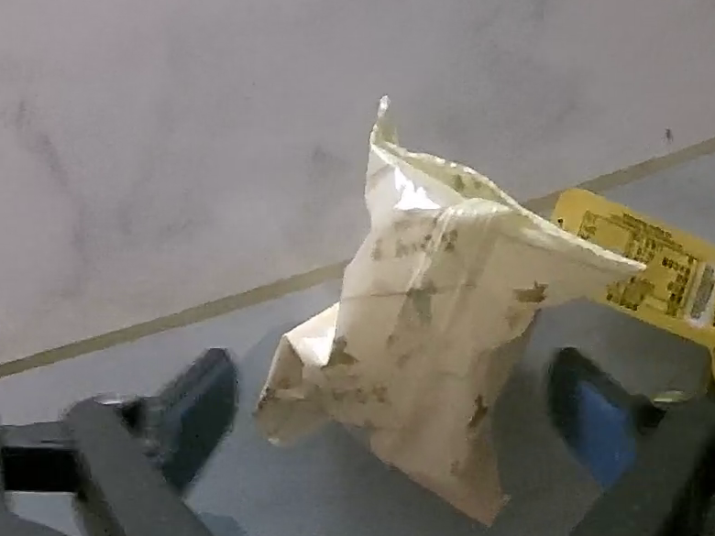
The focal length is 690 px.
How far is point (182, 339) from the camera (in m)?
0.175
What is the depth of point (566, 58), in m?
0.193
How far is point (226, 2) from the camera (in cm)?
19.9
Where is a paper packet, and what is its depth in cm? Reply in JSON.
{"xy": [454, 272], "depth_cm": 12.9}
